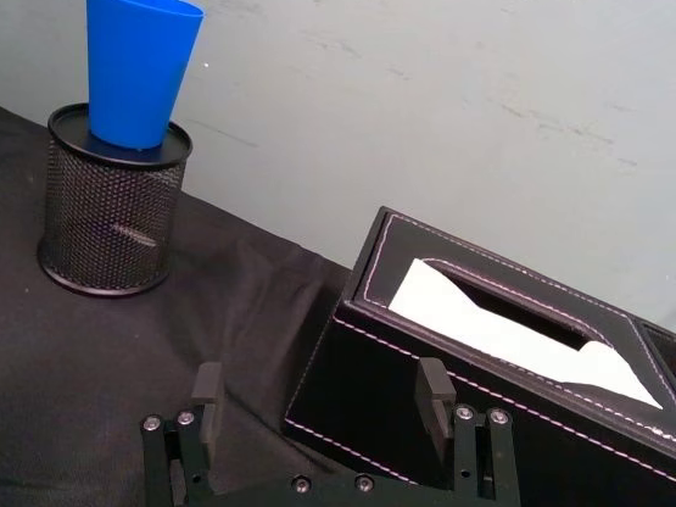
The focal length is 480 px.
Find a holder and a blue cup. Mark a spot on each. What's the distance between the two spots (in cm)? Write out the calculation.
Holder: pixel (117, 211), depth ≈ 27.1 cm
Blue cup: pixel (137, 61), depth ≈ 24.7 cm
Gap in the image plane ≈ 7.9 cm
Depth gap = 27.1 - 24.7 = 2.4 cm
Total distance = √(gap in the image plane² + depth gap²) = √(7.9² + 2.4²) = 8.3 cm
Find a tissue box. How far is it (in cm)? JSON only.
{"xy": [530, 451], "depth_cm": 21.0}
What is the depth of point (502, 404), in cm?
20.5
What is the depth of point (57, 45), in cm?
76.9
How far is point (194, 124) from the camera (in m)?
0.75
